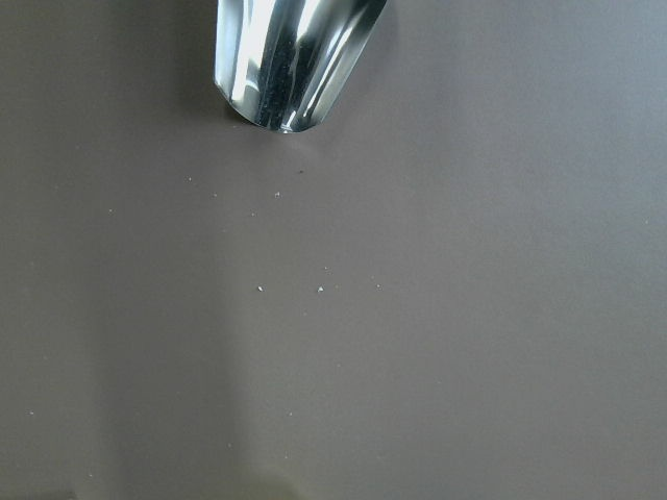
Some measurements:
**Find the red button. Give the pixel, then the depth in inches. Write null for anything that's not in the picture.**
null

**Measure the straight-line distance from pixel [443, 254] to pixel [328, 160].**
about 3.9 inches

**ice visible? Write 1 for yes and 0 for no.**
0

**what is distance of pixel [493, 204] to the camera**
about 12.6 inches

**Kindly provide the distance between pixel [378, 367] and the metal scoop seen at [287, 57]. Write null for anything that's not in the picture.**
about 8.2 inches

